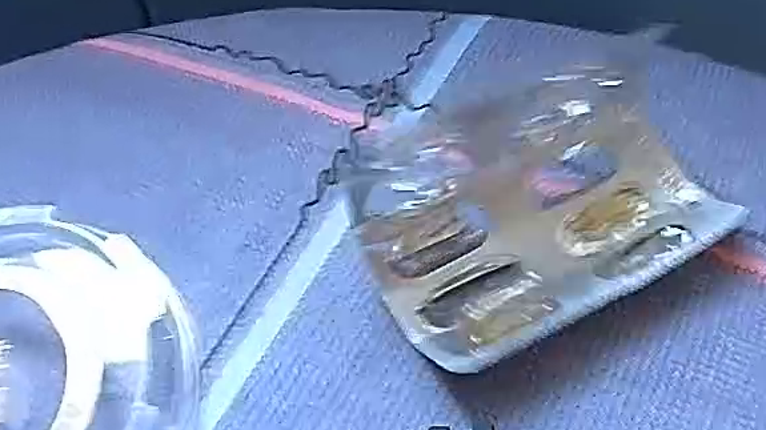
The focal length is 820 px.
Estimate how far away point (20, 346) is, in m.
0.143
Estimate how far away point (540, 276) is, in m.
0.153
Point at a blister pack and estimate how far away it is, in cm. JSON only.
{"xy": [538, 224], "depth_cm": 15.7}
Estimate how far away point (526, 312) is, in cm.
15.0
